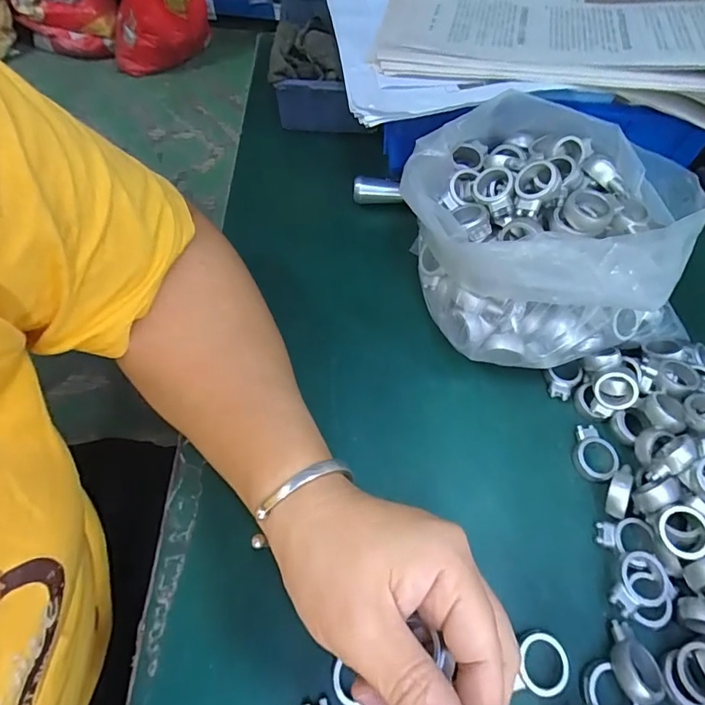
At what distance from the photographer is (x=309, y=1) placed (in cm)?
47.8

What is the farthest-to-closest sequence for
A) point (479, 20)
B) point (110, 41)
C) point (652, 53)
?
1. point (110, 41)
2. point (479, 20)
3. point (652, 53)

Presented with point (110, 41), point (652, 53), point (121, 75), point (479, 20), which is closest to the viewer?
point (652, 53)

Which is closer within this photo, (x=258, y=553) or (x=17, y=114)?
(x=17, y=114)

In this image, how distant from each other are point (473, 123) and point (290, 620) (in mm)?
307

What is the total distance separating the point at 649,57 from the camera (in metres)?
0.288

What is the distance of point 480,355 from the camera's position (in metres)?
0.297

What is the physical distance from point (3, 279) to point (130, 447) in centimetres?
31.7

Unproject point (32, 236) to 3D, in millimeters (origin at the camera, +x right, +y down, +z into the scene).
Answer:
(-118, -44, 187)

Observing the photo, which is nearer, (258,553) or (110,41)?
(258,553)

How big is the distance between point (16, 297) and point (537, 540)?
0.932 ft

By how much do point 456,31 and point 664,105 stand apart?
0.161 m

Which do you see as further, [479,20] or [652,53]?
[479,20]

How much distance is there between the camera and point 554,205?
0.853 ft

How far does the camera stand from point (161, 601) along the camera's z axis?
27.2 centimetres

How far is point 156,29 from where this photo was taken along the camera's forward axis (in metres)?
1.902

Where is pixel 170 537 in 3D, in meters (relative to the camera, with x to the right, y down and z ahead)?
(-0.097, 0.099, 0.285)

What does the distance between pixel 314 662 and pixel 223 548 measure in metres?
0.073

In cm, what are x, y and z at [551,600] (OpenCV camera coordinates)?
(10.9, 13.3, 26.5)

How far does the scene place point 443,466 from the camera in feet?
0.985

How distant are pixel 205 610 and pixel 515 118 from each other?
343 millimetres

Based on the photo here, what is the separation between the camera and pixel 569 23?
1.069 ft

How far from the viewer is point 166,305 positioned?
266mm
